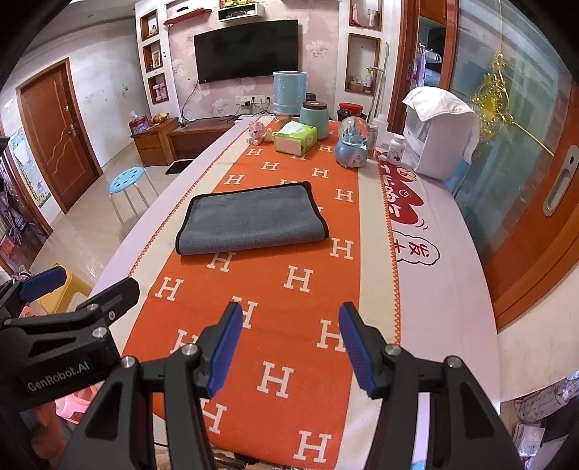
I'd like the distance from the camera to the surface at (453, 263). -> 39.7cm
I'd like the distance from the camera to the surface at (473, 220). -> 52.8cm
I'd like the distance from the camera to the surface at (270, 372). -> 27.7cm
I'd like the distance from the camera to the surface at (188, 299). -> 34.9cm
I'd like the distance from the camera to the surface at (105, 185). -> 206.8cm
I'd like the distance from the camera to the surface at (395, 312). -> 33.2cm
